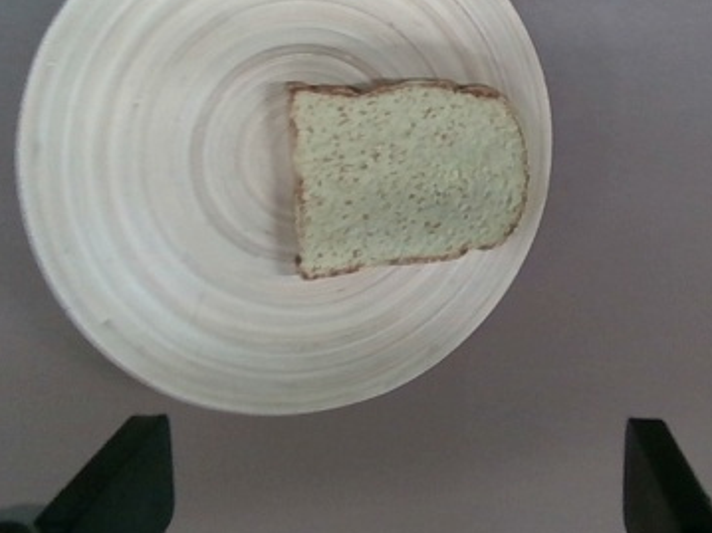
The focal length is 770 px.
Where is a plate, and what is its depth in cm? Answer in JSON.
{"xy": [155, 183], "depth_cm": 42.5}
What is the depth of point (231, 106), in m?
0.438
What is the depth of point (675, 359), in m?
0.618
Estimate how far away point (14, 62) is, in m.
0.412
